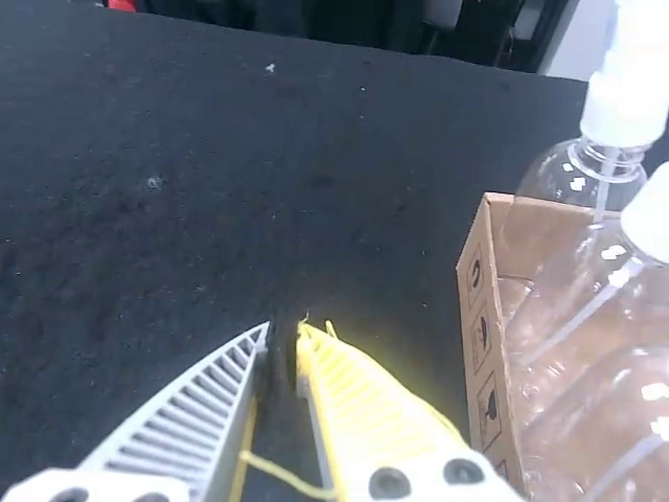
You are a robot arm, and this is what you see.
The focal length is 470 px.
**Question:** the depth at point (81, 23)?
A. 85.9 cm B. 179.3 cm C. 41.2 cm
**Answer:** C.

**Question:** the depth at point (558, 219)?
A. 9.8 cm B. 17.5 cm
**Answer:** B.

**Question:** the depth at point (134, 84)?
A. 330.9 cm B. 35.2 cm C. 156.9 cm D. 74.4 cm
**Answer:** B.

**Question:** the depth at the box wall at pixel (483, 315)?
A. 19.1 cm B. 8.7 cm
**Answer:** A.

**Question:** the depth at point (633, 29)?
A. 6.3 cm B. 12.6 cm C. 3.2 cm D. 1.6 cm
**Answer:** B.

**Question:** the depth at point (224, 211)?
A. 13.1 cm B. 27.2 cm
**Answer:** B.

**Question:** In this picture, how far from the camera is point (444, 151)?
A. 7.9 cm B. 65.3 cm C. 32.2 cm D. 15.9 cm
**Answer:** C.

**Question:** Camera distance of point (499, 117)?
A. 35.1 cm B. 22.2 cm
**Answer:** A.

